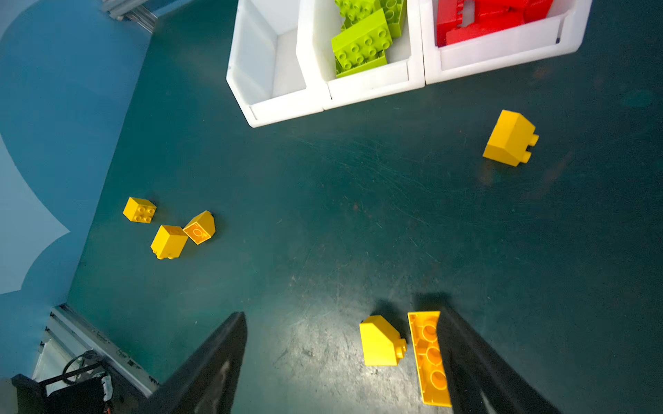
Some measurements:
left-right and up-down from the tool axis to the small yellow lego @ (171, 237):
left: 26.1 cm, down: 12.9 cm
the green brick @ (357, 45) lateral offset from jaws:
right: 2.4 cm
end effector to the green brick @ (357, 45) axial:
24.9 cm
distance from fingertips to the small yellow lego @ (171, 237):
37.8 cm
